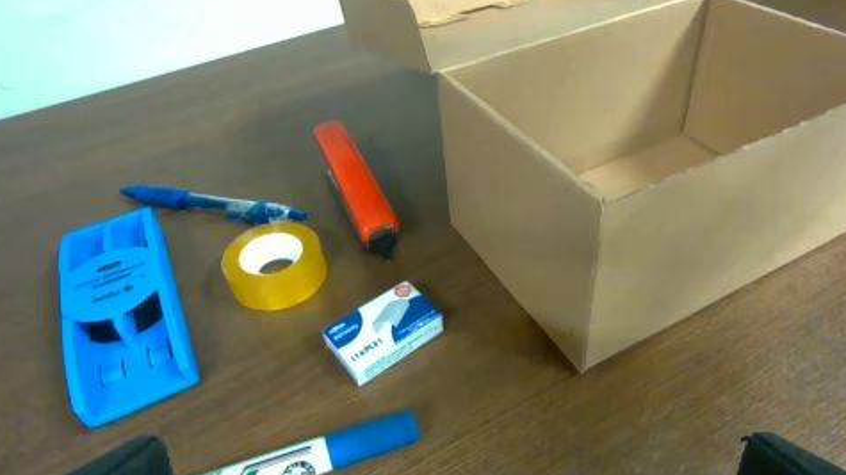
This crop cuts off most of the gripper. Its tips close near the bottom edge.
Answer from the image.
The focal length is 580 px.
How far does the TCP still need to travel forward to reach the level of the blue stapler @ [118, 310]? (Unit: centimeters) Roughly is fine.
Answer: Around 17cm.
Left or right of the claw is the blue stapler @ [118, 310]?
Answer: Left.
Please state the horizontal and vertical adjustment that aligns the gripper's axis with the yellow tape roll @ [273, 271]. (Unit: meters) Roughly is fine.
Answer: 0.11m to the left, then 0.08m down.
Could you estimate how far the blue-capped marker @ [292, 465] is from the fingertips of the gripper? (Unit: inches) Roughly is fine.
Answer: Around 6in.
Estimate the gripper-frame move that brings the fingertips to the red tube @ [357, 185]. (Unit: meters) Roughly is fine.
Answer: 0.06m to the left, then 0.04m down, then 0.25m forward.
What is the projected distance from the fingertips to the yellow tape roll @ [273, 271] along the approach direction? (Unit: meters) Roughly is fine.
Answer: Around 0.22m.
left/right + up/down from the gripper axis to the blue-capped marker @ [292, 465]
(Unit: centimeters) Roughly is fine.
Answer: 7cm to the left, then 11cm down.
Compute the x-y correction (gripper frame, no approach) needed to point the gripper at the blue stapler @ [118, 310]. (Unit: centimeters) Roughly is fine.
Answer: 17cm to the left, then 8cm down.
